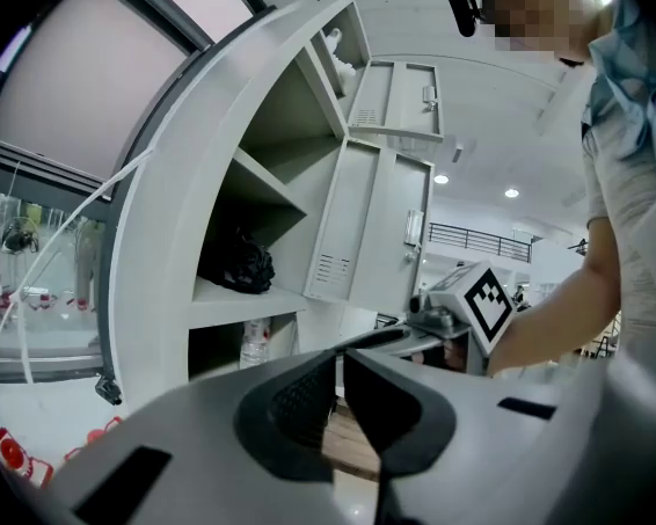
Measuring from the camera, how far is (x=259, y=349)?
1.207 ft

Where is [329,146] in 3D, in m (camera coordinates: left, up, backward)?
(-0.002, 0.321, -0.434)

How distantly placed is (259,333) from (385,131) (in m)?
0.586

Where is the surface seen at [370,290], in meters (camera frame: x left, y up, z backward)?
(-0.095, -0.063, -0.383)

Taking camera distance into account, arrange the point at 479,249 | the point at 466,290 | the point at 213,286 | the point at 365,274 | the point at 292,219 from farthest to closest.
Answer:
the point at 479,249 > the point at 292,219 > the point at 365,274 > the point at 213,286 > the point at 466,290

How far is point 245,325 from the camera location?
1.192 feet

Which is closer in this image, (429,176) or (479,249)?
(429,176)

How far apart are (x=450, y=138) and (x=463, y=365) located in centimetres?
510.9

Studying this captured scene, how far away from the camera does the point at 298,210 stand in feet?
1.389

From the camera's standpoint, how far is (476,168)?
358.6 centimetres

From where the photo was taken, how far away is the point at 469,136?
1260 millimetres

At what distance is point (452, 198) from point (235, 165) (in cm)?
707.2

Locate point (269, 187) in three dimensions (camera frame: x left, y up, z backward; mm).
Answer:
(109, 140, -305)

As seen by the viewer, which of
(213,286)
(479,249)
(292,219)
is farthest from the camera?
(479,249)

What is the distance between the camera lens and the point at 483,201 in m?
4.523

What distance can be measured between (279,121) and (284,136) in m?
0.070

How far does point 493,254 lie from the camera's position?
15.821 feet

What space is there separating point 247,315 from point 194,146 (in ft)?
0.708

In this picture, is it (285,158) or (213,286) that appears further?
(285,158)

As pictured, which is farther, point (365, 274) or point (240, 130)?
point (365, 274)

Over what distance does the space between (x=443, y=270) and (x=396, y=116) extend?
6.621m

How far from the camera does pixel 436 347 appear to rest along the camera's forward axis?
12.1 centimetres

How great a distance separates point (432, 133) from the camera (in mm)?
344
